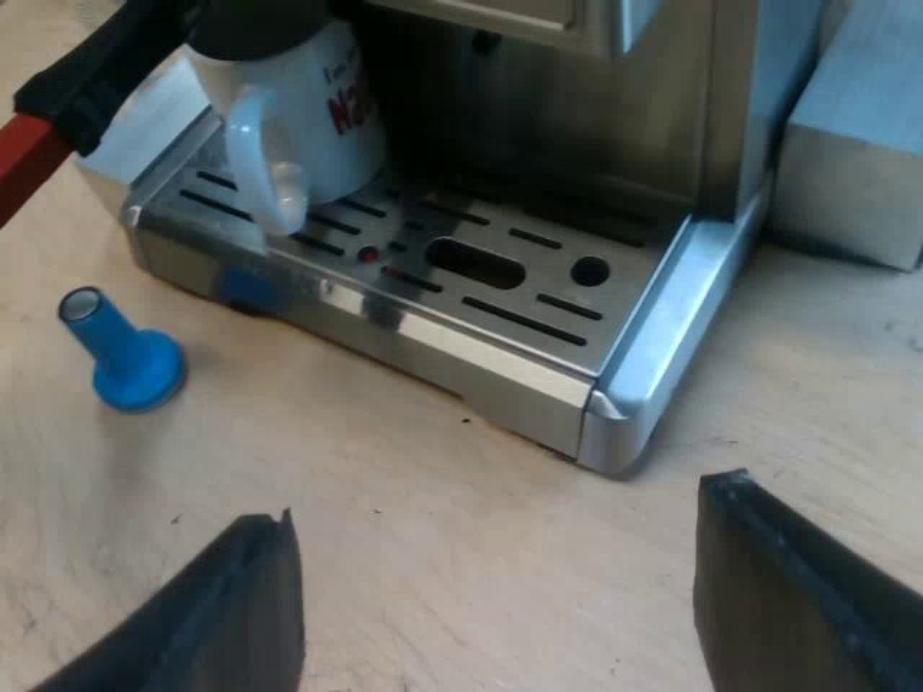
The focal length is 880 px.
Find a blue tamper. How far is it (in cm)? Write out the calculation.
Location: (123, 353)
Endpoints: (59, 318), (174, 394)
Size in the image = sqrt((174 - 59)**2 + (394 - 318)**2) = 138 px
Physical size ~ 7.2 cm
Depth = focal length * physical size / size in the image = 880 * 7.2 / 138 = 45.9 cm
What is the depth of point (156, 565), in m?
0.437
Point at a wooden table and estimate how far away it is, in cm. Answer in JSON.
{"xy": [433, 505], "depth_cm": 43.2}
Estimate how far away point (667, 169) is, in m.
0.427
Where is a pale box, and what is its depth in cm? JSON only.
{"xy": [866, 159], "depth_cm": 41.5}
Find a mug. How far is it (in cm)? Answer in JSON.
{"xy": [296, 116], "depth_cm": 42.7}
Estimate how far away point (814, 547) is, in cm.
9.4
